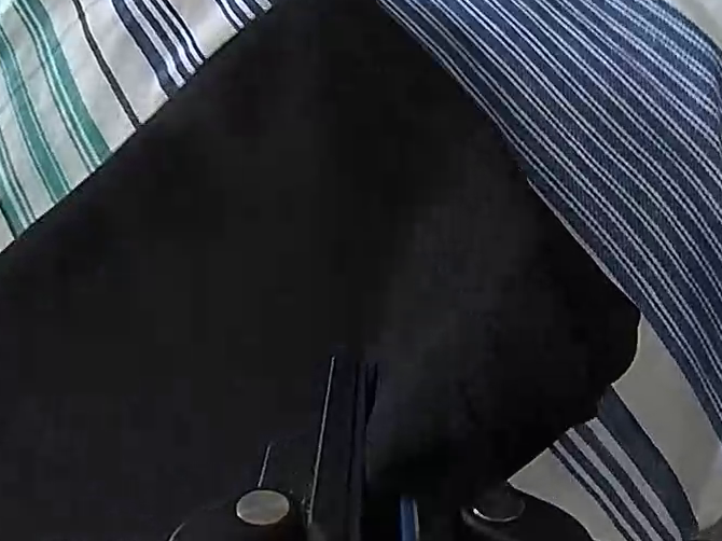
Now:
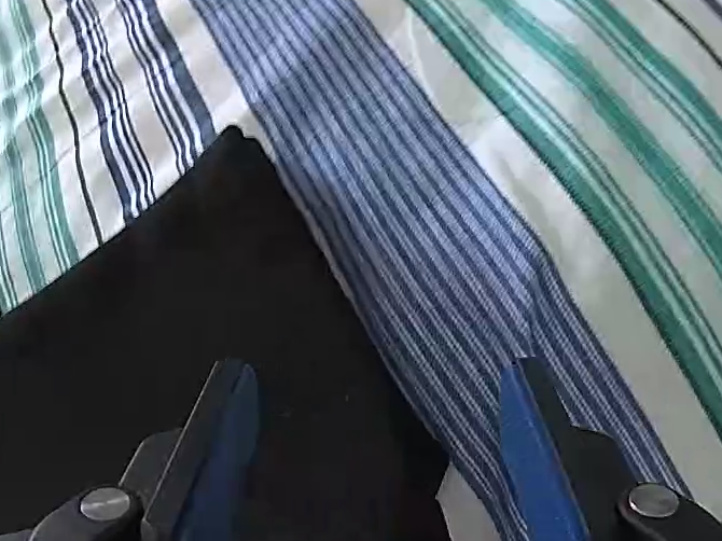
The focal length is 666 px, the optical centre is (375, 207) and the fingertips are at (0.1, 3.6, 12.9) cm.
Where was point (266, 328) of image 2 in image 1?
[387, 175]
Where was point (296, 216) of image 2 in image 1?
[411, 41]
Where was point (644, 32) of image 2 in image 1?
out of view
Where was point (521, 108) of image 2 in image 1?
out of view
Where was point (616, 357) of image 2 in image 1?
out of view
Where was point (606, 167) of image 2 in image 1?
out of view
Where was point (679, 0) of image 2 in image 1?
out of view
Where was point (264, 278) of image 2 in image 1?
[396, 113]
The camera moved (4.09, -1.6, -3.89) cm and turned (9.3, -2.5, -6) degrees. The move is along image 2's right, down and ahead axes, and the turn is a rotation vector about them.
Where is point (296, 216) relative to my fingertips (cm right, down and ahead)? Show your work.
Same point in image 1: (411, 41)
Lens distortion: small
Without the rotation = (411, 41) rotated by (-9.3, 2.5, 6) degrees = (450, 158)
Disparity in x = 450 - 296 = 154 px
Pixels from centre = 450 - 375 = 75 px
Depth = (focal length · move right - pixels from centre · move ahead) / disparity = (666 · 4.09 - 75 · (-3.89)) / 154 = (2723.94 - (-291.75)) / 154 = 3015.69 / 154 = 19.6 cm
Right of the camera = (x - centre x) · depth / focal length = (296 - 375) · 19.6 / 666 = -2.3 cm
Down from the camera = (y - centre y) · depth / focal length = (216 - 207) · 19.6 / 666 = 0.3 cm
From the fingertips = (right, down, depth) - fingertips = (-2.3, 0.3, 19.6) - (0.1, 3.6, 12.9) = (-2.4, -3.3, 6.7) cm
Between the fingers? no
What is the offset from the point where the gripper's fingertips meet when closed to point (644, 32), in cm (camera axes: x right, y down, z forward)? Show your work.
Same point in image 1: out of view, so can't triangulate
Estimated depth ≈ 18.7 cm
Right of the camera ≈ 8.3 cm
Down from the camera ≈ -5.4 cm
From the fingertips = (right, down, depth) - fingertips = (8.3, -5.4, 18.7) - (0.1, 3.6, 12.9) = (8.2, -9.0, 5.8) cm
Between the fingers? no
